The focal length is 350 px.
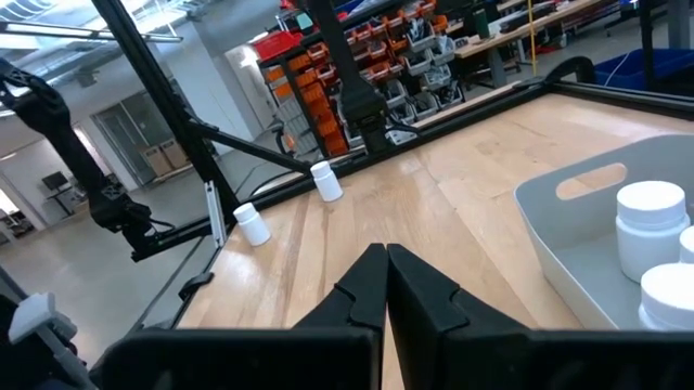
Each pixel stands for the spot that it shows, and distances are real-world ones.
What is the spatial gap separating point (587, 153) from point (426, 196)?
22.0 cm

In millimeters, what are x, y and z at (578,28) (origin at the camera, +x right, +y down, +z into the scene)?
(2630, -1908, 3945)

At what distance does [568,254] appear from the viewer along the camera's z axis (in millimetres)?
318

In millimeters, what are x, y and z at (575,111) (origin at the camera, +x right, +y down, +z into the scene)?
(387, -144, 590)

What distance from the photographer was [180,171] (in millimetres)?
5248

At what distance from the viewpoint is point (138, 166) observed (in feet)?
16.578

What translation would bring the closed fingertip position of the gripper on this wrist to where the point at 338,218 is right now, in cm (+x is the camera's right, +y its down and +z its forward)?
(-2.7, 2.1, 48.8)

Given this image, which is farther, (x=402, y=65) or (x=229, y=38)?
(x=229, y=38)

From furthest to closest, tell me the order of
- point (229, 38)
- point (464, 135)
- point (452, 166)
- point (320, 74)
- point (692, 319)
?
point (229, 38) > point (320, 74) > point (464, 135) > point (452, 166) > point (692, 319)

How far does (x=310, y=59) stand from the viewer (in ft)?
8.043

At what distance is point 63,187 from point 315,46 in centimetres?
456.7

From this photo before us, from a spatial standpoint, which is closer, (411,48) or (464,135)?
(464,135)

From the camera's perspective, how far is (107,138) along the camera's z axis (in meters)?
4.819

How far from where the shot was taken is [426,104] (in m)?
2.558

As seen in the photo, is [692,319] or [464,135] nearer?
[692,319]

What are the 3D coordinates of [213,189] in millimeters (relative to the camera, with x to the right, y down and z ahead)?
(-295, -14, 759)

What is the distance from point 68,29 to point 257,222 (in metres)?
4.459

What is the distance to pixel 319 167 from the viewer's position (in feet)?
2.173

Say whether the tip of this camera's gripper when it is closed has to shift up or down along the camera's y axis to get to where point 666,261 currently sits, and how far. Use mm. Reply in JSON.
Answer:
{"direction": "down", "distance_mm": 27}

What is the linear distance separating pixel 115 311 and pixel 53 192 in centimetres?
319.4

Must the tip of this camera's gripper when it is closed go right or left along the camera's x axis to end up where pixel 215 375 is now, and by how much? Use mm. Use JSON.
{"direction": "left", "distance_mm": 24}

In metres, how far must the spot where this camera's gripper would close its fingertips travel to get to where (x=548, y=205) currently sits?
0.258

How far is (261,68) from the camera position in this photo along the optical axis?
2721 mm

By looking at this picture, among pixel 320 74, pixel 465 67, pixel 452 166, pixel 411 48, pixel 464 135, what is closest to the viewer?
pixel 452 166

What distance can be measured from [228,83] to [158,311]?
3.642m

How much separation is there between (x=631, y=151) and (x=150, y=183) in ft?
19.774

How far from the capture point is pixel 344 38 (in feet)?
2.248
